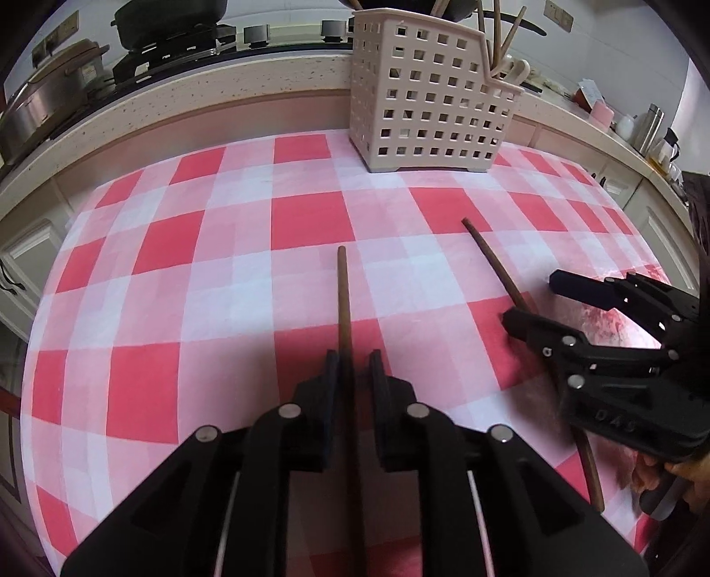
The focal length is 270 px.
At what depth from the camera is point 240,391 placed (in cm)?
12.0

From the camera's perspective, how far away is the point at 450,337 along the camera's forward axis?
0.144 metres

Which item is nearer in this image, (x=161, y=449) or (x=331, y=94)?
(x=161, y=449)

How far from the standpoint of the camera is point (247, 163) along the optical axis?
0.764 feet

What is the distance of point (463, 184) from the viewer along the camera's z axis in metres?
0.233

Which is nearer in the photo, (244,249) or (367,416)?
(367,416)

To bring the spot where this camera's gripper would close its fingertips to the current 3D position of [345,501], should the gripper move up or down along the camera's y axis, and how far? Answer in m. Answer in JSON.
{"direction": "down", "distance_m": 0.058}

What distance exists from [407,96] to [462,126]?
62 mm

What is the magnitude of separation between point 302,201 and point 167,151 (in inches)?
8.18

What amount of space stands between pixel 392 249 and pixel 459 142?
13.9 centimetres

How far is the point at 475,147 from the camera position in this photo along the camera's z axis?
22.2 cm

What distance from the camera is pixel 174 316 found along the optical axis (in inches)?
5.47

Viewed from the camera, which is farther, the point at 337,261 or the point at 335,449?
the point at 337,261

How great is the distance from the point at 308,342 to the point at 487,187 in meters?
0.227

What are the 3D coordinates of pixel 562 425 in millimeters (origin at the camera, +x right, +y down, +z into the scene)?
(124, 79, 113)

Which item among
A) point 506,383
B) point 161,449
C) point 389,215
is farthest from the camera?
point 389,215

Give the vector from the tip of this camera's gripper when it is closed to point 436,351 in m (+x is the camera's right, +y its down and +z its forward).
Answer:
(0.044, -0.003, 0.009)

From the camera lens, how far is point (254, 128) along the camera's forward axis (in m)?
0.253

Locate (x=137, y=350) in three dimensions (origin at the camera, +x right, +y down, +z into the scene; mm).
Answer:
(-129, 35, 123)

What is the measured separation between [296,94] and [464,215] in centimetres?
20.6

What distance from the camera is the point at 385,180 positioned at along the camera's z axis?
0.735ft

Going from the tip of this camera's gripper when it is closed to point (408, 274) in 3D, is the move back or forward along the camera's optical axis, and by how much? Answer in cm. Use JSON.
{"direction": "forward", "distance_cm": 3.6}

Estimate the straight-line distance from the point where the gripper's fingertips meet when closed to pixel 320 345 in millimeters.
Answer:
20

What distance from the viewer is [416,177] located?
23.1cm

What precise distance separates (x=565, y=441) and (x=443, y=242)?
0.159 metres

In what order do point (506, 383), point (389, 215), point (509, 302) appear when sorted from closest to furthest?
point (506, 383) < point (509, 302) < point (389, 215)

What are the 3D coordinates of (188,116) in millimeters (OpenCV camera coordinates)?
(-178, -189, 209)
